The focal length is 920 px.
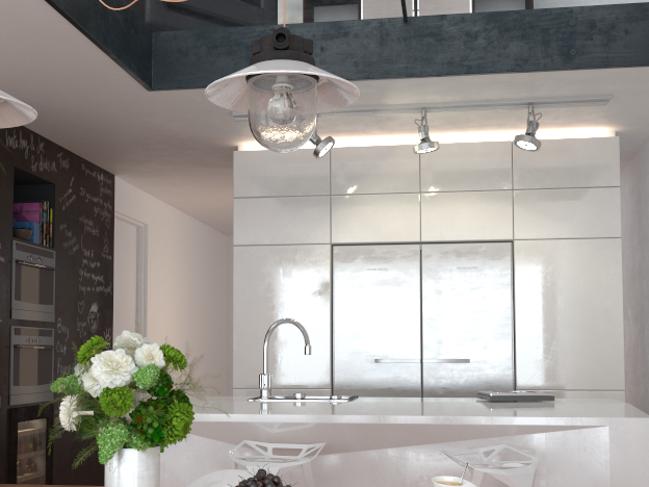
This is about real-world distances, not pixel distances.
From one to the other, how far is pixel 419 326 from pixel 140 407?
376 centimetres

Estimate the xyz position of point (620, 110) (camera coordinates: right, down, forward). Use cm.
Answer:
(168, -75, 535)

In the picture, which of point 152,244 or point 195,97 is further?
point 152,244

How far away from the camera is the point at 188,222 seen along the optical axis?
9126 millimetres

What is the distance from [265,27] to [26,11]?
138 cm

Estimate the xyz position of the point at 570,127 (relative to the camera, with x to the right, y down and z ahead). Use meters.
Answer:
(1.50, -0.70, 5.73)

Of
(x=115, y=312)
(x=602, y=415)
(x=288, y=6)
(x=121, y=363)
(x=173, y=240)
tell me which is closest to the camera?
(x=121, y=363)

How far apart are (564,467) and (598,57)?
2.02m

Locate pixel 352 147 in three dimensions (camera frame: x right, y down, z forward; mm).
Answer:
(173, -608, 5904)

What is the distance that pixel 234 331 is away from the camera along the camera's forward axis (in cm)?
586

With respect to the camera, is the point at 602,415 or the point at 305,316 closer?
the point at 602,415

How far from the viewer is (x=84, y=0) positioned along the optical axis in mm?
3958

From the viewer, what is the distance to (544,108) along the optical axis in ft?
17.4

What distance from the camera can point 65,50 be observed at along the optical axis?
4.23 m

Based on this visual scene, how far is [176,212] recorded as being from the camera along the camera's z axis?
343 inches

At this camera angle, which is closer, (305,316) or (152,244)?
(305,316)

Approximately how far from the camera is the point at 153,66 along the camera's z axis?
15.9ft

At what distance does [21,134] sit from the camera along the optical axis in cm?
555

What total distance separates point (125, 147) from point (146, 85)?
1.47m

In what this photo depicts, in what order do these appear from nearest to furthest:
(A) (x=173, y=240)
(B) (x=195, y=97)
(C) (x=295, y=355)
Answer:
(B) (x=195, y=97) → (C) (x=295, y=355) → (A) (x=173, y=240)

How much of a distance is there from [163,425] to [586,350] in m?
3.97

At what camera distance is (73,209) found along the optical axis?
20.6 ft

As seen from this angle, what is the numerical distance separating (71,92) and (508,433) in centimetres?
285
